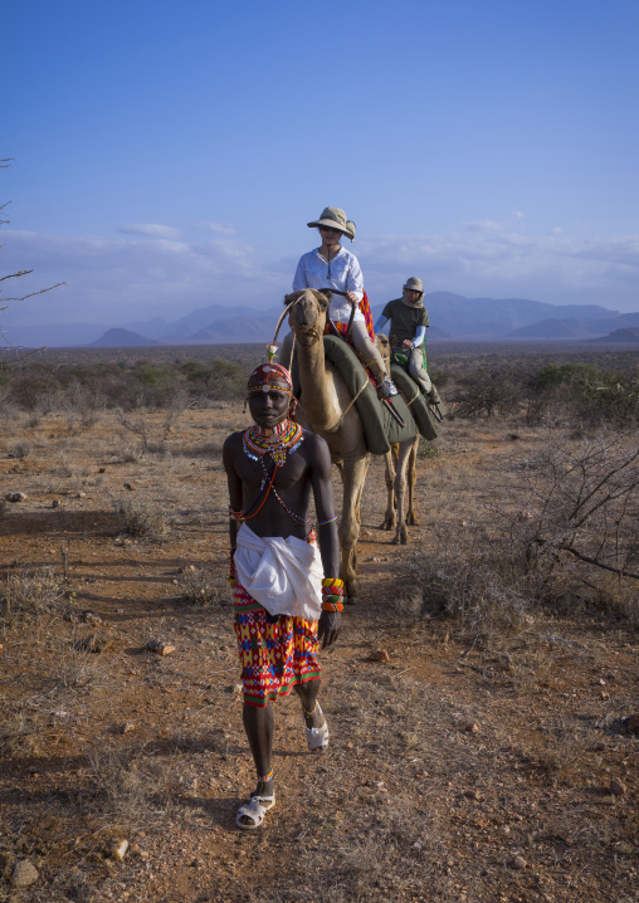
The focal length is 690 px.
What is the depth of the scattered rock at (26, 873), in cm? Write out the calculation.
Opposite edges: (24, 859), (24, 887)
True size: about 11.0 cm
Size in pixels = 887 - 859 = 28 px
Depth = focal length * true size / size in pixels = 690 * 11.0 / 28 = 271.1 cm
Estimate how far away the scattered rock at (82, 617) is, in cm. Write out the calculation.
Opposite edges: (63, 615), (102, 622)
True size: about 31.3 cm
Size in pixels = sqrt((102 - 63)^2 + (622 - 615)^2) = 40 px
Depth = focal length * true size / size in pixels = 690 * 31.3 / 40 = 539.9 cm
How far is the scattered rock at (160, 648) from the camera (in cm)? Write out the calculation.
Opposite edges: (146, 642), (172, 652)
True size: about 19.9 cm
Size in pixels = sqrt((172 - 146)^2 + (652 - 642)^2) = 28 px
Depth = focal length * true size / size in pixels = 690 * 19.9 / 28 = 490.4 cm
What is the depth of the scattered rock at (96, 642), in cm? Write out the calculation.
Opposite edges: (78, 651), (110, 636)
True size: about 25.2 cm
Size in pixels = sqrt((110 - 78)^2 + (651 - 636)^2) = 35 px
Depth = focal length * true size / size in pixels = 690 * 25.2 / 35 = 496.8 cm
